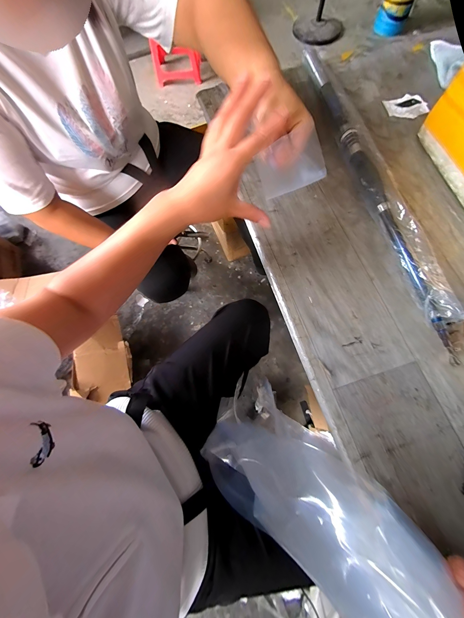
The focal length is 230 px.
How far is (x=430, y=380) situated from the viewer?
28.7 cm

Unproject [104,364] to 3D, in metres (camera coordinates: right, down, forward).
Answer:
(-0.449, 0.198, 0.803)

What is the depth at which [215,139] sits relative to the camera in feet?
0.853

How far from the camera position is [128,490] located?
0.846 ft

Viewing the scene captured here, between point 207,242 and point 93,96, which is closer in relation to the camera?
point 93,96

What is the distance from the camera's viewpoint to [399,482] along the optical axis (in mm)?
254

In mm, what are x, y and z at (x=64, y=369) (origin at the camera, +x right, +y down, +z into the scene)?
(-662, 241, 902)

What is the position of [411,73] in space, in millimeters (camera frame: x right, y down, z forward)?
(350, -459, 443)

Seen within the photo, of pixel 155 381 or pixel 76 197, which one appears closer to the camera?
pixel 155 381

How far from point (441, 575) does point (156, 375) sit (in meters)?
0.457

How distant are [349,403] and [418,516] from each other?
11.9 centimetres

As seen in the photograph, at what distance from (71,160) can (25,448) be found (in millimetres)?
508

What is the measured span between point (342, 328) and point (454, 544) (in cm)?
23.7

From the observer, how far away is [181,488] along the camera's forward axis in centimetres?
35.0

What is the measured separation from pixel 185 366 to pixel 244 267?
30.33 inches

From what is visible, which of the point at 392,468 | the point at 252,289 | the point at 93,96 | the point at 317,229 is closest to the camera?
the point at 392,468

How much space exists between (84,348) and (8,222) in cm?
98.3

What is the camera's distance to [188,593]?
34.4 centimetres

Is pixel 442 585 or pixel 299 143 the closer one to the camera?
pixel 442 585

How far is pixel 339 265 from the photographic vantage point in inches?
13.23

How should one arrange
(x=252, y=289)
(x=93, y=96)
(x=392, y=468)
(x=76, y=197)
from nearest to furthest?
(x=392, y=468) → (x=93, y=96) → (x=76, y=197) → (x=252, y=289)

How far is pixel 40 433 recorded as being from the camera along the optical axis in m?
0.200

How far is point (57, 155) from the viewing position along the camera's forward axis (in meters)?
0.434
